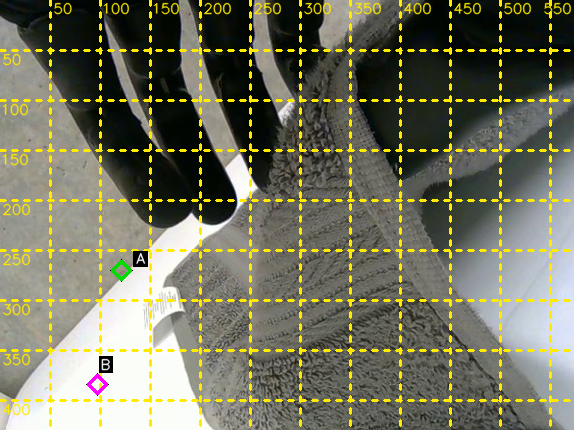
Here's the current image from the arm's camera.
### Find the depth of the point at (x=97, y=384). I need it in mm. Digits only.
387

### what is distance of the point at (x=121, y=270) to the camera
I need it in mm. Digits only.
610

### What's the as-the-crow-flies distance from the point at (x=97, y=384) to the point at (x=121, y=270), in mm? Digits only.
248

